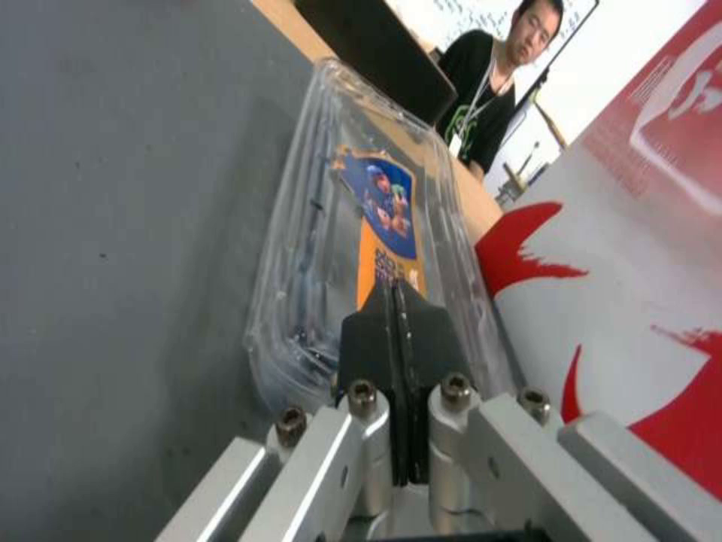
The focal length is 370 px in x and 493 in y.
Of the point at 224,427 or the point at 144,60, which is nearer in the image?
the point at 224,427

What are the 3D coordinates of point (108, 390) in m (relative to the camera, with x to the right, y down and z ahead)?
(-0.064, 0.022, 0.093)

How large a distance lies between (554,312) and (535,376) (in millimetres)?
45

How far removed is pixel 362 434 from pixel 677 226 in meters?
0.281

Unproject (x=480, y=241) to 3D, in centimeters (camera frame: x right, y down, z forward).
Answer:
(14.3, -3.1, 43.4)

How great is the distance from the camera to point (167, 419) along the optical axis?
99 mm

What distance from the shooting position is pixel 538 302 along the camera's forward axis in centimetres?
33.3

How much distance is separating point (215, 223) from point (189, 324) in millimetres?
44

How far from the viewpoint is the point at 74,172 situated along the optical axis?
11.9 centimetres

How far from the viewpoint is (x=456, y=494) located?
3.87 inches

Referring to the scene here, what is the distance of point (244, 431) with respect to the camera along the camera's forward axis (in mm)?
115

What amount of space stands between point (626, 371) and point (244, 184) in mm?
270

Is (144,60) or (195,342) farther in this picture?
(144,60)

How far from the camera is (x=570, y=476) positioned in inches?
2.71

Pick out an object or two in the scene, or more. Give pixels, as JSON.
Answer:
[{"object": "takeout container", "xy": [361, 249]}]

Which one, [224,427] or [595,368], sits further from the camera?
[595,368]

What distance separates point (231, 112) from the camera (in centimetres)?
21.0

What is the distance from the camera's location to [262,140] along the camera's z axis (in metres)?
0.218
